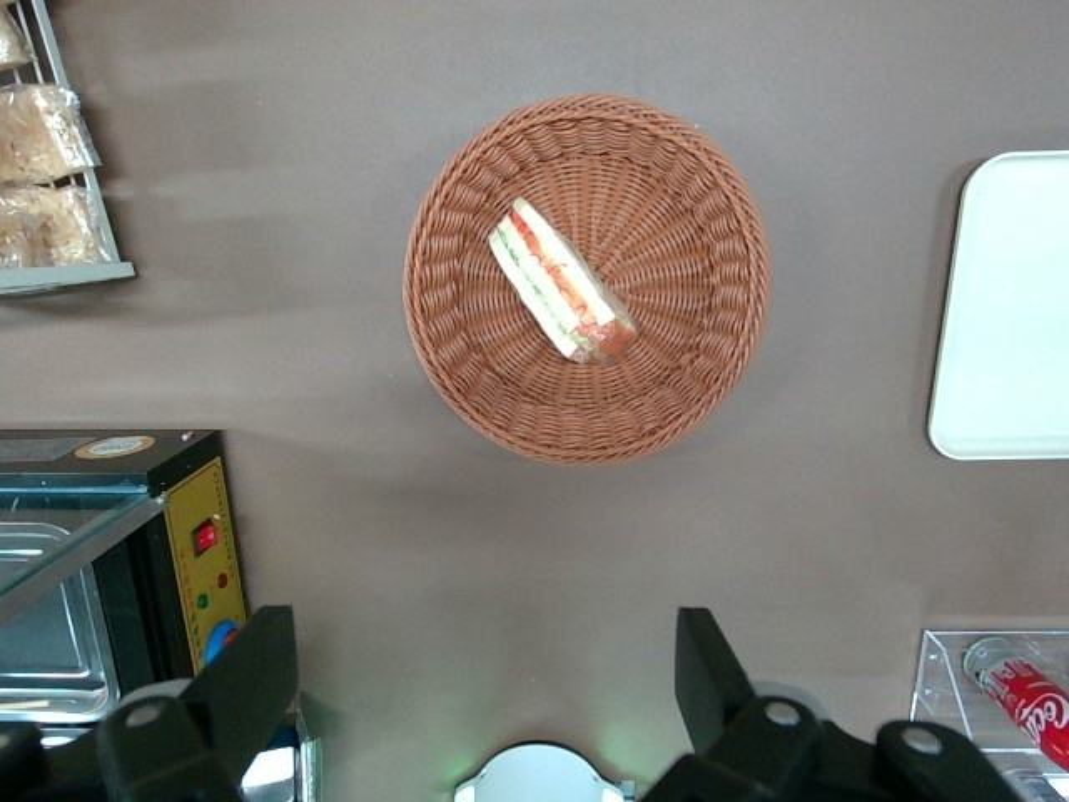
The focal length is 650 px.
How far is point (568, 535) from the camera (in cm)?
64.2
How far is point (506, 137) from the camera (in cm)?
49.3
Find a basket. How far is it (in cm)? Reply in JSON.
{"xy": [625, 179], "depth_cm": 53.4}
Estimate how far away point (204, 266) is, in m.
0.58
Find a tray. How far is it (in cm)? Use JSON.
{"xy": [999, 408], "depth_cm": 58.7}
